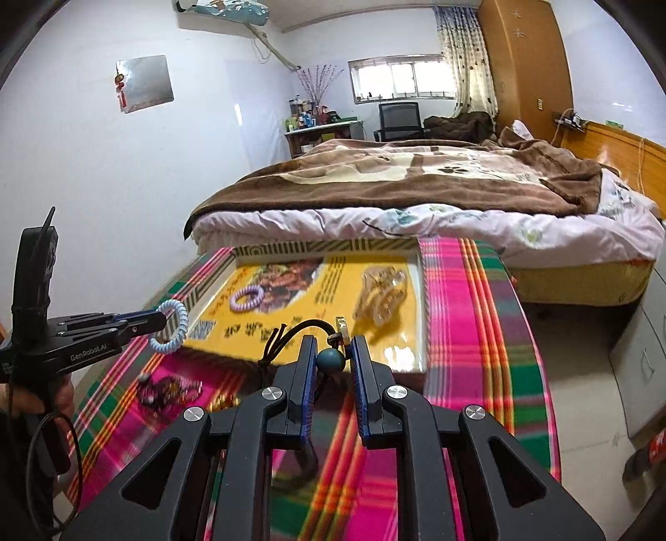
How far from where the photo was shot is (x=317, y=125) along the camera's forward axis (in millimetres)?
2458

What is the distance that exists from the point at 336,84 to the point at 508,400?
3.11 metres

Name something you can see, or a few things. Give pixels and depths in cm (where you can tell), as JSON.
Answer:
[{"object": "black cord", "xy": [299, 326]}, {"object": "window", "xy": [400, 79]}, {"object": "tall wooden wardrobe", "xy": [525, 63]}, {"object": "brown blanket", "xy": [416, 175], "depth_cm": 92.2}, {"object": "black chair", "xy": [400, 119], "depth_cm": 223.0}, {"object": "dark teal bead", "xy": [330, 361], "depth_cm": 10.9}]

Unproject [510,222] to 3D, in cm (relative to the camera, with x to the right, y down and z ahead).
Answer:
(47.1, -15.0, 54.0)

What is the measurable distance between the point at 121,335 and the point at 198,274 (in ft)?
1.15

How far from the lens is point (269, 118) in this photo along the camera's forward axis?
83.15 inches

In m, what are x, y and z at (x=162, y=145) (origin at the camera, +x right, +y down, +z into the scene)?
(-1.040, -0.824, 1.167)

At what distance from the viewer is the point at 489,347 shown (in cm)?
22.5

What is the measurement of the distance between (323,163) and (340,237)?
674mm

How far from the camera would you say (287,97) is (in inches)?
91.51

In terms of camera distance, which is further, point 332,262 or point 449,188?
point 449,188

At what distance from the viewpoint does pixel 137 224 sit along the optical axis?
1.13 metres

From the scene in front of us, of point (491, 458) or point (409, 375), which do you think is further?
point (409, 375)

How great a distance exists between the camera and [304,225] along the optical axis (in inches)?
29.04

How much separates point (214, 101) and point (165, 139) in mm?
587

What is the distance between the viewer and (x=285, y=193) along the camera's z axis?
90.9 cm

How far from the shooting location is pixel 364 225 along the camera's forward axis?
667mm

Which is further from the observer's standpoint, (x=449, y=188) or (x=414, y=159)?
(x=414, y=159)
